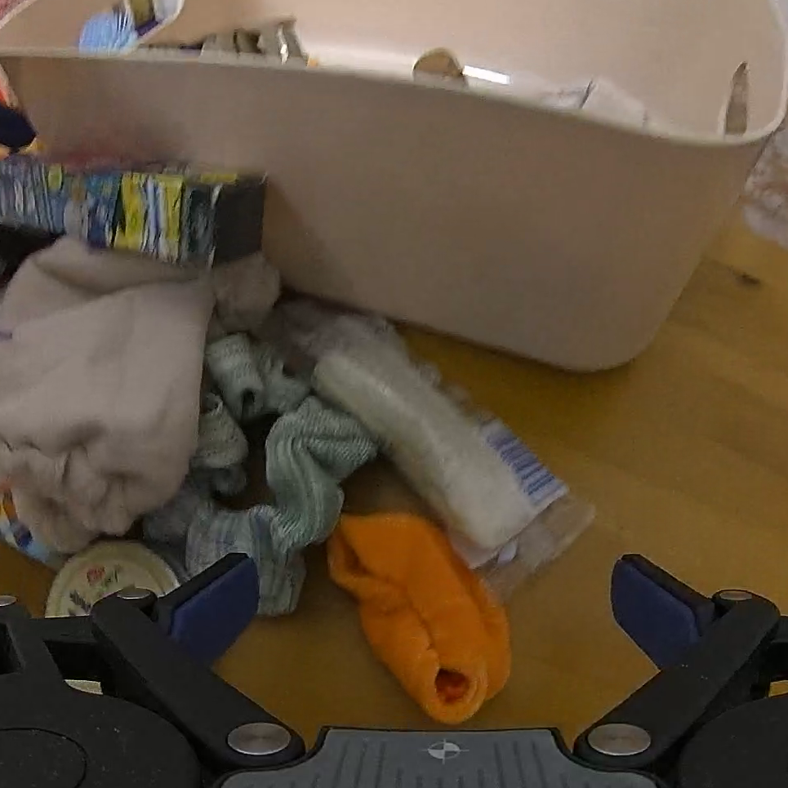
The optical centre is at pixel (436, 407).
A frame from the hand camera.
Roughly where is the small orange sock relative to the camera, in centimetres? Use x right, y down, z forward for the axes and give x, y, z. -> (-0.1, 5.0, 16.0)
